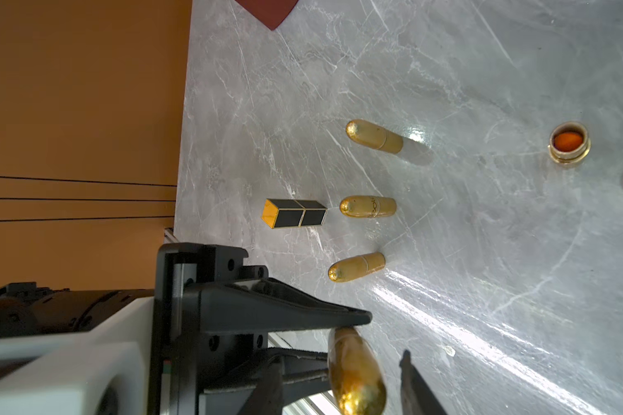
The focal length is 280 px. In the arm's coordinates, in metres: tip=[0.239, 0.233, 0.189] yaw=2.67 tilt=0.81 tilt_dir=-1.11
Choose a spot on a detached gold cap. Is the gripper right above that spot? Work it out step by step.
Detached gold cap: pixel (352, 269)
Where the gripper would land: (346, 377)
Offset right in the image: about -0.093 m (as if seen from straight overhead; perspective puts the point's pixel right of the landing spot)
Offset up in the image: about 0.009 m
Image right, in the arm's axes = (cos(yaw), sin(yaw)) = (cos(2.67), sin(2.67)) = (-0.891, 0.454)
Image up, in the arm's axes = (-sin(yaw), cos(yaw)) = (-0.454, -0.891)
Move = offset right * image right + offset up * image up = -0.093 * (-0.891, 0.454) + 0.009 * (-0.454, -0.891) = (0.079, -0.050) m
New position = tip + move = (0.239, 0.233) + (0.079, -0.050) = (0.318, 0.183) m
Length of the move = sqrt(0.079^2 + (-0.050)^2) = 0.093 m
Lined up (within 0.02 m)? 0.093 >= 0.02, so no
